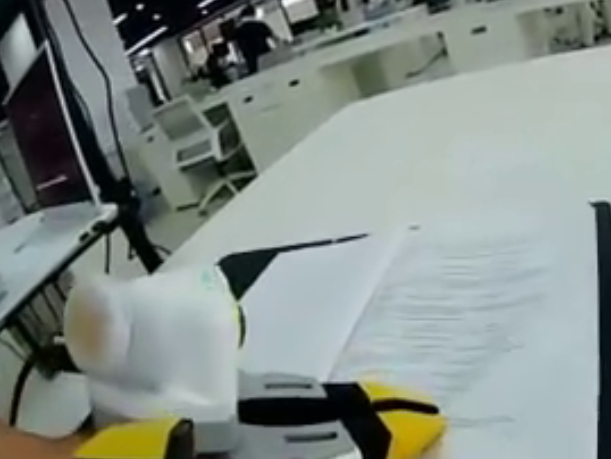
Q1. Not the pixel distance, the real one: how far is the spot at pixel (480,80) from the folder at (607,353) (cm)?
A1. 83.7

Q2. Which of the folder at (607,353) and the spot at pixel (30,101) is at the front, depth-wise?
A2. folder at (607,353)

Q3. Estimate the distance between the camera and the spot at pixel (480,80). [cm]
A3. 95.0

Q4. What is the depth value of the spot at pixel (173,23) (cm)?
A4. 564.2

Q5. Give me the depth of the spot at pixel (550,410). [cm]
A5. 22.3

